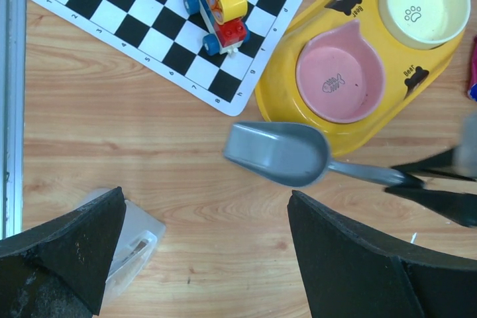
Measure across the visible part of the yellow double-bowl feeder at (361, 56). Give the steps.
True span ≈ 23.2 cm
Edge pixels: (292, 20), (424, 89)
Apparent span = √((424 − 292)² + (89 − 20)²) = 149 px
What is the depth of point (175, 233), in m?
0.387
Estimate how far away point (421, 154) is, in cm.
44.7
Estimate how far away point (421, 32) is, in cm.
41.2
